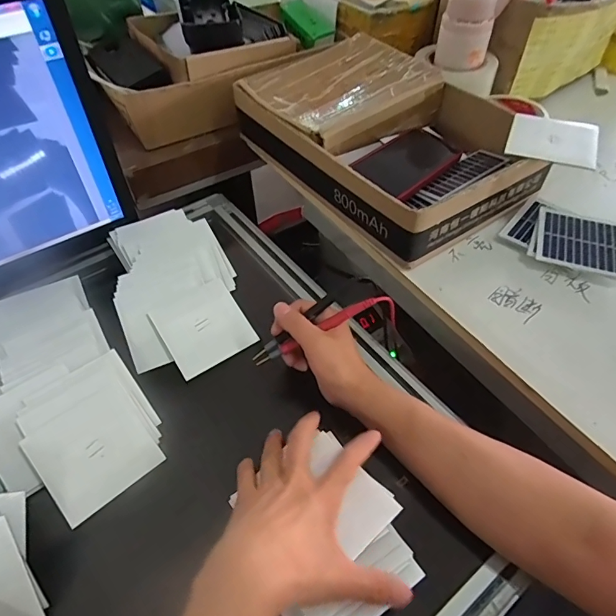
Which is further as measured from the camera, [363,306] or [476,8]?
[476,8]

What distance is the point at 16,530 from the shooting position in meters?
0.33

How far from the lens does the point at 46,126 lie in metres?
0.45

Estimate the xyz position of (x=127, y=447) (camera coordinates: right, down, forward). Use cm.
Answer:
(-16.5, 12.8, 40.4)

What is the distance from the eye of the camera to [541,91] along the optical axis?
0.66 metres

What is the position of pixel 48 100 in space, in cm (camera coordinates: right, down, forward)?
(-25.2, -20.2, 42.8)

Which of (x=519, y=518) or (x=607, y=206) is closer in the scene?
(x=519, y=518)

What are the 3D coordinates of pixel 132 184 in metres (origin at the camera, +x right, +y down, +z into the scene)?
(-0.255, -0.179, 0.637)

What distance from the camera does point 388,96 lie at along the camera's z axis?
0.56 metres

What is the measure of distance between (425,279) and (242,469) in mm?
259

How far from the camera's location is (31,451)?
0.39m

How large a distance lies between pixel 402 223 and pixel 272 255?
8.28 inches

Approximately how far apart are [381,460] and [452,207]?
25.8 centimetres

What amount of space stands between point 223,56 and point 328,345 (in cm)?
45.7

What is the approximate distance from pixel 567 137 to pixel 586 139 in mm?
21

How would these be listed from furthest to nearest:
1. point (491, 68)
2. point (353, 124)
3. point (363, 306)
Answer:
1. point (491, 68)
2. point (353, 124)
3. point (363, 306)

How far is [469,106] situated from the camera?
56.8 centimetres

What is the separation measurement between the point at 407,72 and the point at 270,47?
0.21 m

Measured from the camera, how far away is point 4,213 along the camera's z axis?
0.48 m

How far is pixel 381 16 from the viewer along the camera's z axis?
0.65 metres

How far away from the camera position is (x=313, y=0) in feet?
2.34

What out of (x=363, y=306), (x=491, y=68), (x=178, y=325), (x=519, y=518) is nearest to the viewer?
(x=519, y=518)

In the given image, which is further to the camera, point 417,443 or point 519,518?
point 417,443
